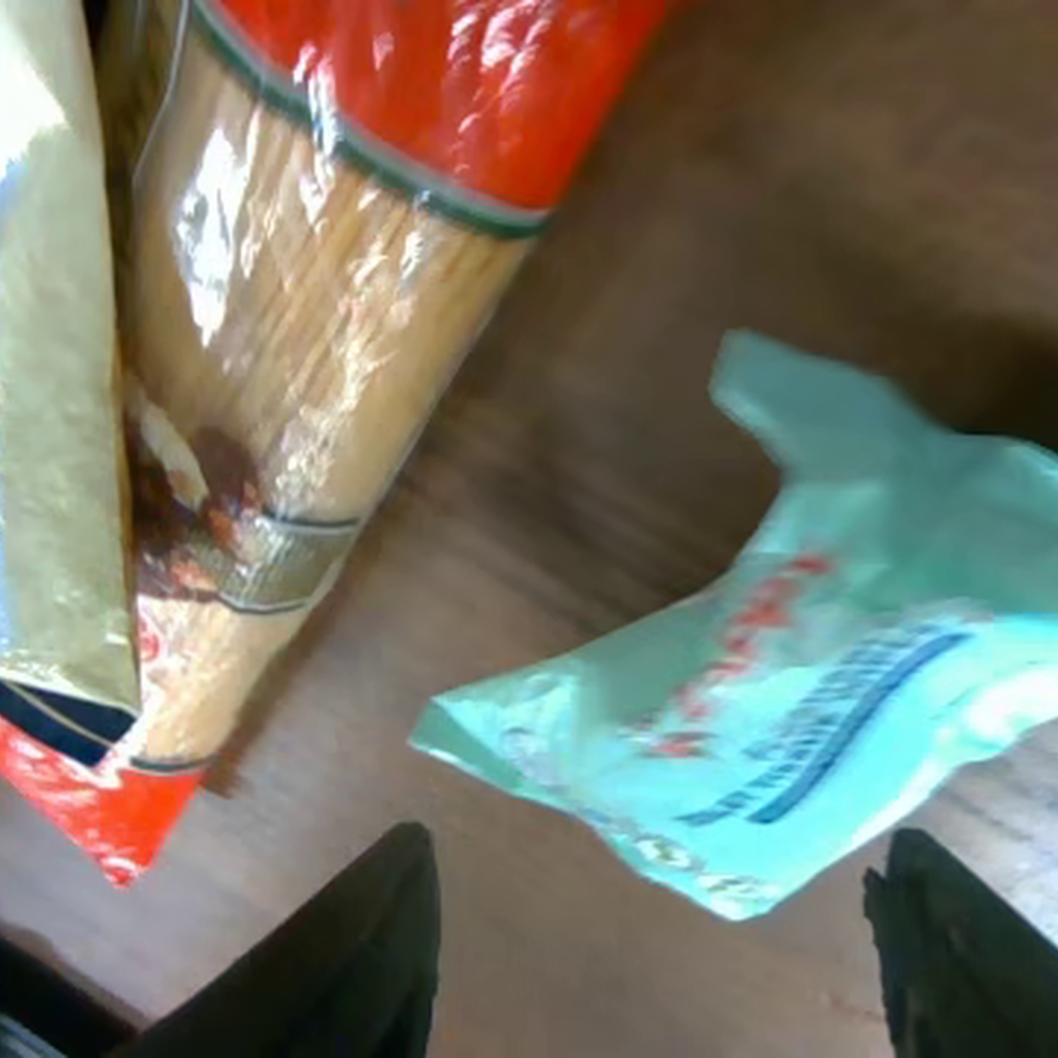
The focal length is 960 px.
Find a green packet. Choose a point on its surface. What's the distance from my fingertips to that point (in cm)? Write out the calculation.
Where the fingertips would meet: pixel (653, 875), depth ≈ 9.5 cm
Green packet: pixel (953, 592), depth ≈ 11.8 cm
Forward = object depth − fingertip depth = 11.8 − 9.5 = 2.3 cm
Right of the fingertips ≈ 3.7 cm
Down from the fingertips ≈ -2.7 cm
Straight-line distance = √(forward² + right² + down²) = √(2.3² + 3.7² + (-2.7)²) = 5.1 cm
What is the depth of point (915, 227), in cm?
14.5
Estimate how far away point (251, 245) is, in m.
0.150
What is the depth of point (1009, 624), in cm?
11.8
